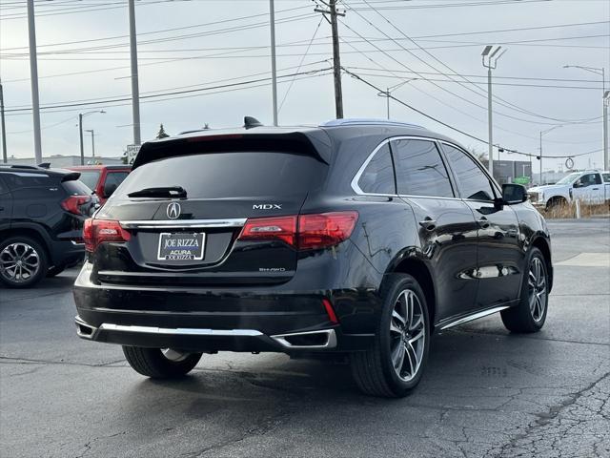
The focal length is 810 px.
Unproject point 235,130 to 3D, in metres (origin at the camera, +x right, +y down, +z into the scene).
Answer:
(-0.45, -0.64, 5.27)

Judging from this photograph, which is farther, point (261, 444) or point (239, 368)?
point (239, 368)

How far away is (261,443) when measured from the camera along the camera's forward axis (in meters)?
4.43

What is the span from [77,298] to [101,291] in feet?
1.02

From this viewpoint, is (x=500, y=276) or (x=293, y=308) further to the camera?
(x=500, y=276)

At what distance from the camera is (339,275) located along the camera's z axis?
183 inches

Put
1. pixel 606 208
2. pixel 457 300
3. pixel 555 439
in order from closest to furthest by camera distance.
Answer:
pixel 555 439 → pixel 457 300 → pixel 606 208

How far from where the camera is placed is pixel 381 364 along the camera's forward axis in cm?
497

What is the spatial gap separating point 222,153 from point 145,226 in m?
0.68

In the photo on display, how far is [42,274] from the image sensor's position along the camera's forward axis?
12.2m

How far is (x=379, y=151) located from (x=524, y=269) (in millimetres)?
2465

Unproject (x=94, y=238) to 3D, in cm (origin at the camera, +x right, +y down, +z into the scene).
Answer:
(-136, 6, 525)

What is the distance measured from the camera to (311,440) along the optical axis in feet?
14.6

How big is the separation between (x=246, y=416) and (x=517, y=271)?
10.5ft

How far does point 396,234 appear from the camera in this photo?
5.16 meters

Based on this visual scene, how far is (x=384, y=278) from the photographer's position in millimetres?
4980

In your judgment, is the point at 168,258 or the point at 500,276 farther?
the point at 500,276

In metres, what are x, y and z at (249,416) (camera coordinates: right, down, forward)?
(-0.34, 1.15, 4.96)

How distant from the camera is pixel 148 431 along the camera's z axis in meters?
4.75

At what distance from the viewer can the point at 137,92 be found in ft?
81.6

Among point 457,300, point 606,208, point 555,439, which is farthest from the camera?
point 606,208

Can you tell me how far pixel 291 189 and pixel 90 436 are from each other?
1.86 m

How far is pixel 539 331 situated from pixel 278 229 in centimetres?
400
